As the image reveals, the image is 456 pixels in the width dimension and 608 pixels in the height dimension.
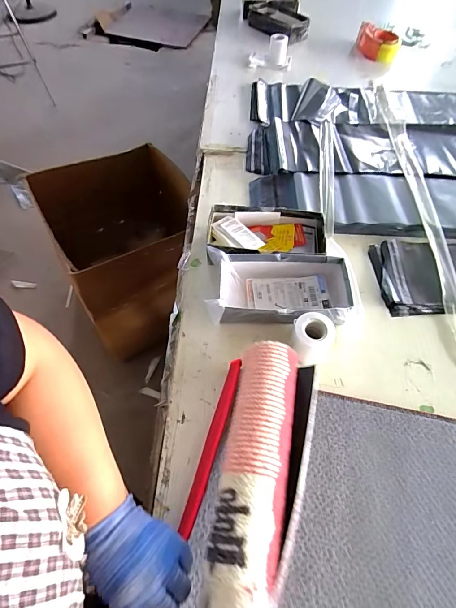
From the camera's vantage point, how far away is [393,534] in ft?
1.365

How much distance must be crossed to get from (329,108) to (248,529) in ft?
2.926

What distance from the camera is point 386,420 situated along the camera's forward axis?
484mm

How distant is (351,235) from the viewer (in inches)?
26.31

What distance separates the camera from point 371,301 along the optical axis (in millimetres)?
596

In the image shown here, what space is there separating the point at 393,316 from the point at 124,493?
0.485 meters

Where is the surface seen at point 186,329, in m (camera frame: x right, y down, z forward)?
(-0.070, 0.044, 0.578)

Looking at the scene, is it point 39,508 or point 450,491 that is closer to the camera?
point 39,508

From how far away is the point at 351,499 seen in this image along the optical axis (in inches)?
17.18

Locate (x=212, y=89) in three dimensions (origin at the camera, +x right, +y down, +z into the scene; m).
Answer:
(-0.043, -0.598, 0.939)

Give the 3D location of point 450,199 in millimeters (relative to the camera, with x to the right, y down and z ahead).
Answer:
(448, -211, 674)

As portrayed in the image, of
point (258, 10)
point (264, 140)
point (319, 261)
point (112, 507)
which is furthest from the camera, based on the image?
point (258, 10)

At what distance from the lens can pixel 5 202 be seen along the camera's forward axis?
170.7 cm

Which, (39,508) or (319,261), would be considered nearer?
(39,508)

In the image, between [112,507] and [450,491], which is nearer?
[112,507]

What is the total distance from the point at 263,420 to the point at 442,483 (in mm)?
262

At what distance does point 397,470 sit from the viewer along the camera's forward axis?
1.482 ft

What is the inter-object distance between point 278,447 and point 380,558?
0.185 meters

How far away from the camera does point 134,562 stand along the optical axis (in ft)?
1.120

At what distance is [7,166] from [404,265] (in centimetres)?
211.6

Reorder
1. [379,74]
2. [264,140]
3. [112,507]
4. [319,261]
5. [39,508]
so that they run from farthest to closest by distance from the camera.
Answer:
1. [379,74]
2. [264,140]
3. [319,261]
4. [112,507]
5. [39,508]

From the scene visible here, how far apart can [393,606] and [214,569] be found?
0.223m

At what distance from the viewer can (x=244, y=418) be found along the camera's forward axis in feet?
1.335
